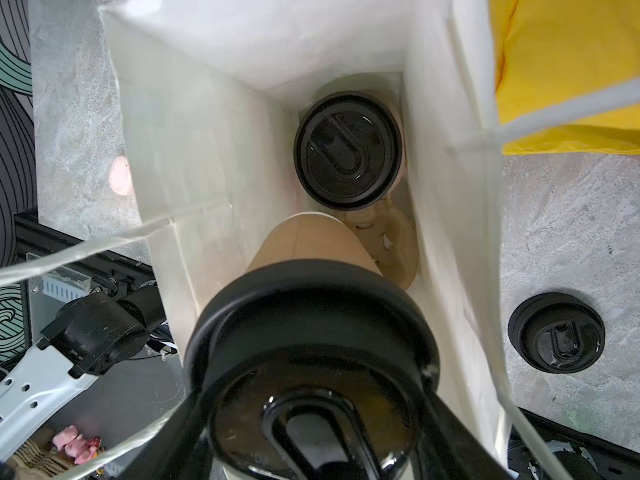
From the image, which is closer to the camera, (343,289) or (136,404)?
(343,289)

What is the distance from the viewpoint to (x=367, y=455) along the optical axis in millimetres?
77

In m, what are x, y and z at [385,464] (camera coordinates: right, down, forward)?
(0.020, 0.063, 0.083)

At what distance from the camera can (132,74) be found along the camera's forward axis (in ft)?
0.307

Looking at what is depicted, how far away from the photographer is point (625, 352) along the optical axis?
1.086 feet

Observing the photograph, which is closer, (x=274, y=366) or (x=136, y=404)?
(x=274, y=366)

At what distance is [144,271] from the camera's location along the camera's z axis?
0.441m

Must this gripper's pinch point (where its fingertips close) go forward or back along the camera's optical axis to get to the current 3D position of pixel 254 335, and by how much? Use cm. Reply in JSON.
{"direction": "back", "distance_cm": 2.2}

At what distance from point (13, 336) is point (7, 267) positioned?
0.155m

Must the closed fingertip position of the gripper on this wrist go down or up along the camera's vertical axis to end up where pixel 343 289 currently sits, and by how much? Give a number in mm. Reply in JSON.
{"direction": "up", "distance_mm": 36}

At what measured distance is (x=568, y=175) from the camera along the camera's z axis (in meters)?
0.300

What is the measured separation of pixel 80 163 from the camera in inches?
16.48

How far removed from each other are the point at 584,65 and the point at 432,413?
301mm

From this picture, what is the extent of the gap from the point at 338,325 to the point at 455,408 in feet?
0.508

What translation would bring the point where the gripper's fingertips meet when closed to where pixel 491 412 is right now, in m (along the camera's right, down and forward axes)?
(0.088, 0.030, 0.042)

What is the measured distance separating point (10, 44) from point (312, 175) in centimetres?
56.6

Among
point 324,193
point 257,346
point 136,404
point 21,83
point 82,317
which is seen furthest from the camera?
point 136,404

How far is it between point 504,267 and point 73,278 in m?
0.685

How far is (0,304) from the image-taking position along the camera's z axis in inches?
19.24

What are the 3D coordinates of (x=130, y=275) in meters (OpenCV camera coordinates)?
(-0.315, 0.055, 0.440)

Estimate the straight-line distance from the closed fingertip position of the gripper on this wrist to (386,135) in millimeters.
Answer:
167

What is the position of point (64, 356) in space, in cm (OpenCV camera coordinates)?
(-27.8, 11.8, 28.6)

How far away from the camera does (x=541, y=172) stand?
0.304 metres

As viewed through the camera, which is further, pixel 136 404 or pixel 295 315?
pixel 136 404

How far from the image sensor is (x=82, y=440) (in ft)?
1.835

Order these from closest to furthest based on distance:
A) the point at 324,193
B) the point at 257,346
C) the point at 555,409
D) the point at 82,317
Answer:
the point at 257,346 → the point at 324,193 → the point at 82,317 → the point at 555,409

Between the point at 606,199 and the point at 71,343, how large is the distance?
60.4 centimetres
